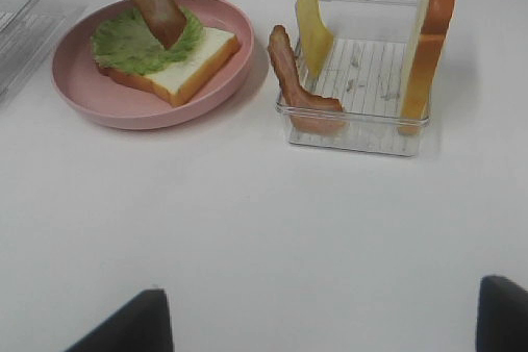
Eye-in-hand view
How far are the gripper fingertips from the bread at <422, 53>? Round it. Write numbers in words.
thirty-four centimetres

